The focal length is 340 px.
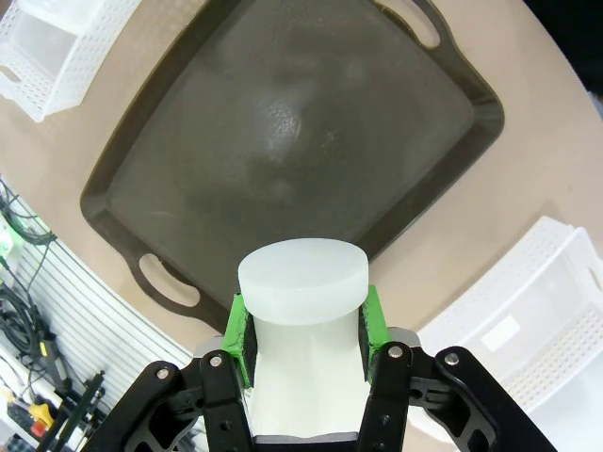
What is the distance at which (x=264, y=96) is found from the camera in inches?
12.05

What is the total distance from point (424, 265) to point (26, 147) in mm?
524

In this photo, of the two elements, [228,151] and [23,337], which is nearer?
[228,151]

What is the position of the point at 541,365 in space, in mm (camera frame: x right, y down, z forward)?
(346, 190, 383)

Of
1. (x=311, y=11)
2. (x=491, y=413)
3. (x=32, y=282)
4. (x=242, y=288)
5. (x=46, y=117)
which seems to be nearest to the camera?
(x=491, y=413)

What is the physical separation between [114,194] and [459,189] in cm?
38.3

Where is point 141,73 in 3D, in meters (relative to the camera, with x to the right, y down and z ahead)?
(-0.168, -0.168, 0.302)

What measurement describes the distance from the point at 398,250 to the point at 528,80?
0.239m

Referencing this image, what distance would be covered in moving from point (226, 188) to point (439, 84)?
0.239m

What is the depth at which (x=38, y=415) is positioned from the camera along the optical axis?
62.3 centimetres

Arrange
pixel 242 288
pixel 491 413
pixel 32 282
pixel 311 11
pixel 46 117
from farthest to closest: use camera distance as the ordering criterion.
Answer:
pixel 32 282, pixel 46 117, pixel 311 11, pixel 242 288, pixel 491 413

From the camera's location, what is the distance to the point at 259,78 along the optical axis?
30.0cm

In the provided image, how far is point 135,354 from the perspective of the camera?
0.654m

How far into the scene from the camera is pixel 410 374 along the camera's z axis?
3.65 inches

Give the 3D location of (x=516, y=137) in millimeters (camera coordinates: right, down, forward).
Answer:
(228, -104, 303)

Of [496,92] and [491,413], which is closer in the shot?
[491,413]

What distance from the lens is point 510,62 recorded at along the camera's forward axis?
10.77 inches

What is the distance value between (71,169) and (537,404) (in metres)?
0.683

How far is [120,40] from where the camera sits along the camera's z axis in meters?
0.288

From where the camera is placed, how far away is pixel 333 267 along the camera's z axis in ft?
0.438

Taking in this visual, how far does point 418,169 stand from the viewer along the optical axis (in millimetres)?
323

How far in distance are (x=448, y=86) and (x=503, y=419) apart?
307 mm

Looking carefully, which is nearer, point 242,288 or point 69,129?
point 242,288
